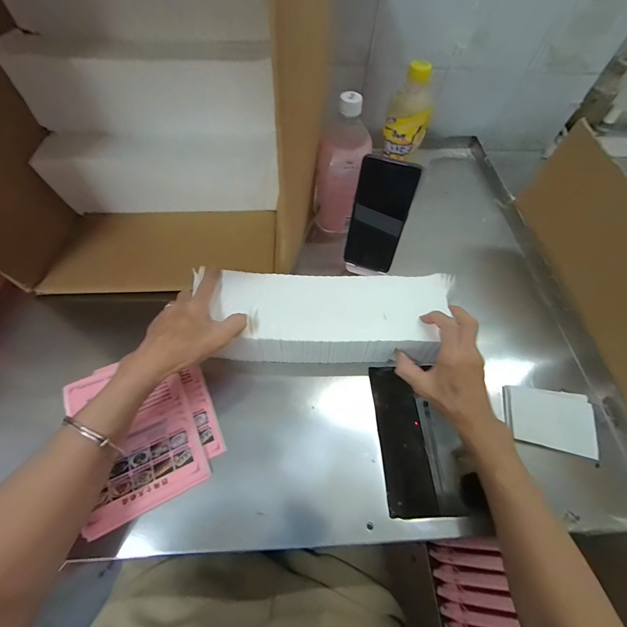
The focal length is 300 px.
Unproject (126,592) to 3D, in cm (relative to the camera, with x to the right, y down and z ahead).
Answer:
(-24.9, 37.1, 40.5)

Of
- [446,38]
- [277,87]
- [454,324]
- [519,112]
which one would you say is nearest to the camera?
[277,87]

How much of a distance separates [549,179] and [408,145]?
19.90 inches

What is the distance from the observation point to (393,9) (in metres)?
0.488

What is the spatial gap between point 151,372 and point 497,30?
73.9 cm

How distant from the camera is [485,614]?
34.2 cm

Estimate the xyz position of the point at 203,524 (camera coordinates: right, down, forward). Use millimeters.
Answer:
(-156, 300, 434)

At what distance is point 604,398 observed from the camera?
0.396 metres

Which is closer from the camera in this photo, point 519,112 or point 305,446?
point 305,446

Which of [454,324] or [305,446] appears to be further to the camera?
[305,446]

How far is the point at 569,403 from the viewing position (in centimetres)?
39.0

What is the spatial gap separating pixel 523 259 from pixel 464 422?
349mm

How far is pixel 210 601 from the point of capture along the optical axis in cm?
41.8

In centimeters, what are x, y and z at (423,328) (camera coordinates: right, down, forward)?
(13.7, 1.9, 38.0)

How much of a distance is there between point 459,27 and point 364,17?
16.1 centimetres

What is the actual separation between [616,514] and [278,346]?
442 millimetres

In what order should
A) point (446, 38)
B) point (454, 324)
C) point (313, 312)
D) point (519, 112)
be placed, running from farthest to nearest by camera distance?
point (519, 112)
point (446, 38)
point (313, 312)
point (454, 324)

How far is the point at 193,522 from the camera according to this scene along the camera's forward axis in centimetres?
43.2

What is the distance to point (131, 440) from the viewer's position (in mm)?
350

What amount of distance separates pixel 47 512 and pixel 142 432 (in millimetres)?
116

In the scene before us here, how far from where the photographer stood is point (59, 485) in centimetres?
24.9

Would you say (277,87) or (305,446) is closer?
(277,87)

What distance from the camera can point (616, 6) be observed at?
495mm
